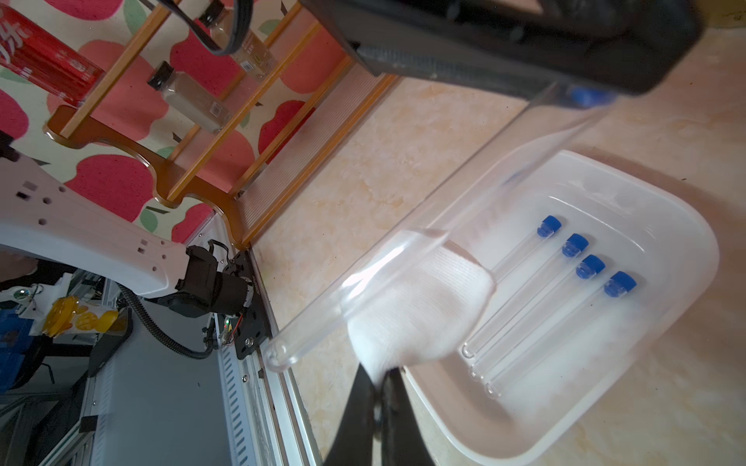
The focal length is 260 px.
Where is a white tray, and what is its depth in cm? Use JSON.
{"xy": [651, 238], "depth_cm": 23.5}
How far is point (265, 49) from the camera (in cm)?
44.5
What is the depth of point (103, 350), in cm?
67.4
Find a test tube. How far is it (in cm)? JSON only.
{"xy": [576, 243], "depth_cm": 25.9}
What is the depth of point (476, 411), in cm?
25.0
